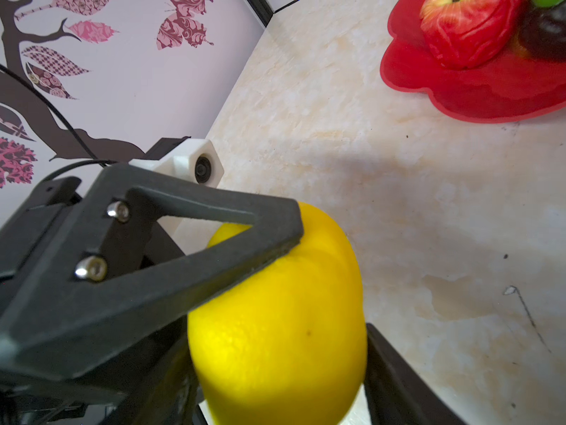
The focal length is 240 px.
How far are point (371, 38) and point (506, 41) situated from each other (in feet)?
0.56

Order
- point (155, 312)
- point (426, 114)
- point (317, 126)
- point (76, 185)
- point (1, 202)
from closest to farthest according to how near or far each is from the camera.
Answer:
1. point (155, 312)
2. point (76, 185)
3. point (426, 114)
4. point (317, 126)
5. point (1, 202)

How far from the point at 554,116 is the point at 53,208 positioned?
307 mm

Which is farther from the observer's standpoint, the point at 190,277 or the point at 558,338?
the point at 558,338

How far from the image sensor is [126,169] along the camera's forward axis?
88 mm

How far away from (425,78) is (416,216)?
127 millimetres

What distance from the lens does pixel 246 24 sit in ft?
2.11

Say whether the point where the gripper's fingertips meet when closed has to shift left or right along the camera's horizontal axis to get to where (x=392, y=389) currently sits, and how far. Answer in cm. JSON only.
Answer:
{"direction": "right", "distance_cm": 3.0}

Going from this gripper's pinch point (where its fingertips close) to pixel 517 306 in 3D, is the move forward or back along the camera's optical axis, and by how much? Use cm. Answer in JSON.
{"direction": "forward", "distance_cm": 5.8}

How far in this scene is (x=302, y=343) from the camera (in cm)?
6.8

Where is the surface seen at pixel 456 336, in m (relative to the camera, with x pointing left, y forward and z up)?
(-0.118, 0.167, -0.078)

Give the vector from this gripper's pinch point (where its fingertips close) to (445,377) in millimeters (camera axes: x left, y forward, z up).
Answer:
(-108, 65, -54)

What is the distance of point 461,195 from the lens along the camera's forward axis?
19.6 cm

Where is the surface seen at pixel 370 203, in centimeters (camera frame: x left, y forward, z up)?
(-8.9, 24.3, 0.9)

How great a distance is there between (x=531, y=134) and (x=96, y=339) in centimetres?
28.0

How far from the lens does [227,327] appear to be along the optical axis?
2.66 inches

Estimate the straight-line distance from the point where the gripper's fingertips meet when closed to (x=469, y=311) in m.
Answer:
0.15

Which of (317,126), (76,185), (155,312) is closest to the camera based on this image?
(155,312)

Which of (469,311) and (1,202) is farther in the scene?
(1,202)

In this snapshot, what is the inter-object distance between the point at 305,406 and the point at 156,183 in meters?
0.08

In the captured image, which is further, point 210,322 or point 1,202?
point 1,202

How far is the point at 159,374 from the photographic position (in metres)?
0.07

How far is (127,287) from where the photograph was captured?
0.205 ft

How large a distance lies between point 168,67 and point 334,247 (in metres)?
0.64

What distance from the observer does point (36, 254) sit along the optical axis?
0.07m

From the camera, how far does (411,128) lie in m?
0.25

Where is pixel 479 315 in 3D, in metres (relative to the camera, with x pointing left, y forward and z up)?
(-0.131, 0.163, -0.064)
